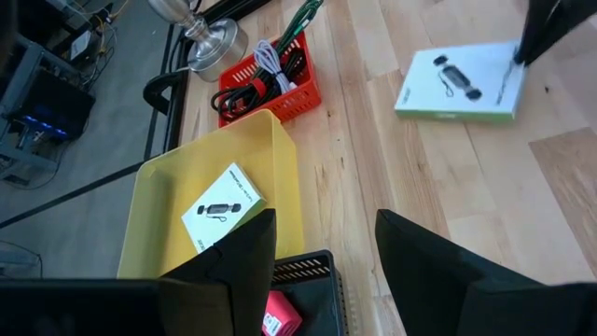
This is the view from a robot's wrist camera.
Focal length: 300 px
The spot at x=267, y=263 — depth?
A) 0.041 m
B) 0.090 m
B

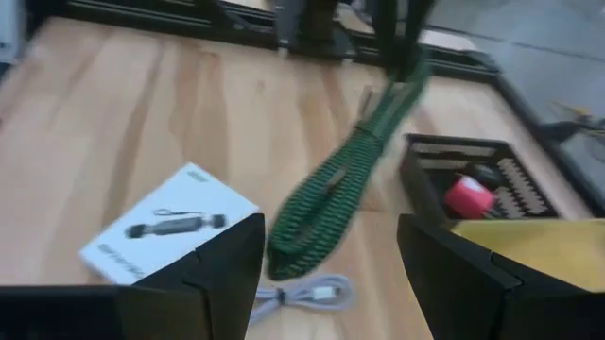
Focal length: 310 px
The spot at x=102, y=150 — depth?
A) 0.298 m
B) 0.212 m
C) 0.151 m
A

